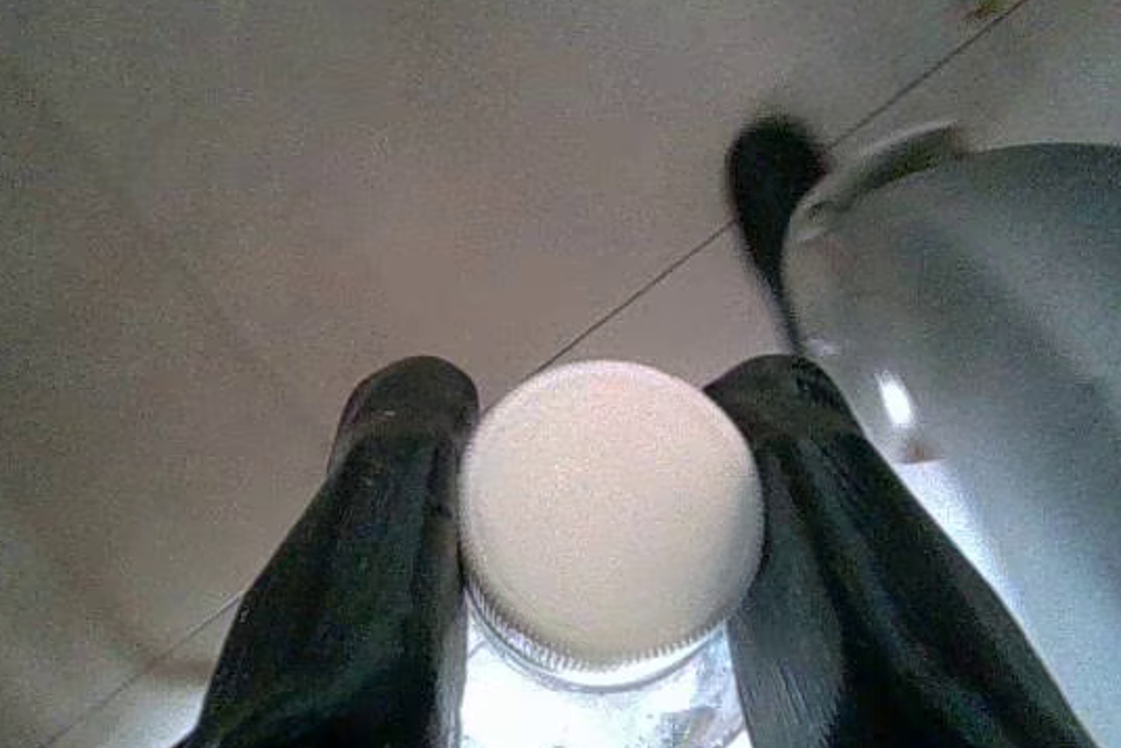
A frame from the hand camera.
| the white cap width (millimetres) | 26 |
